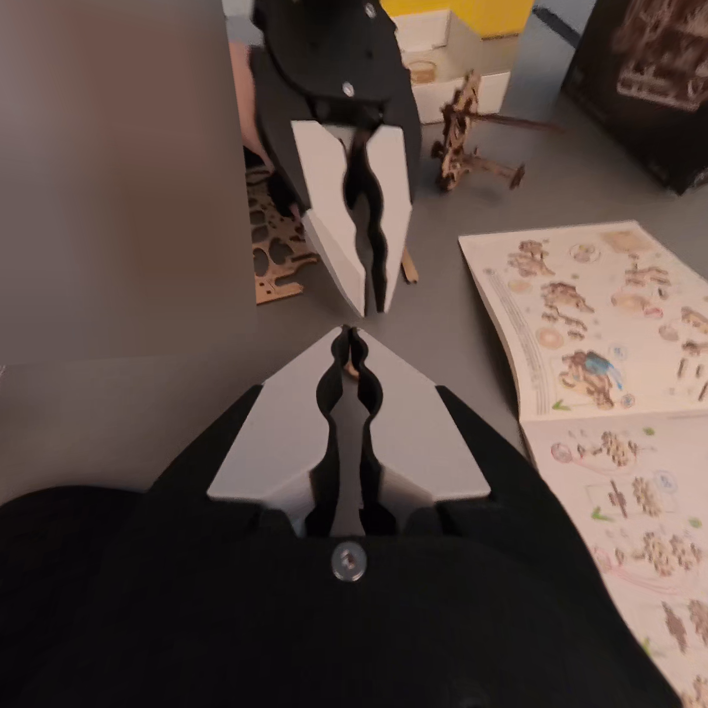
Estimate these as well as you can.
How far from the camera would you say the surface at (530, 222) is, in millimeters? Leave out the unit.
244
Can you estimate how far the surface at (59, 617) is from the surface at (462, 320), in millimeters? Leave out the unit.
251
Does the surface at (462, 320) fall at a range of less than 100 mm from the camera? Yes or no?
No.
the depth at the surface at (481, 464), in millimeters? Leave out the unit.
71
Which is farther out, the surface at (680, 306) or the surface at (278, 27)?
surface at (680, 306)
Give the depth of the surface at (59, 617) relative to the camera. Answer in millimeters. Leave out the unit.
123
Work out how far the surface at (101, 471) is from the camera's viewpoint. Answer in millimeters. Leave out the unit.
169
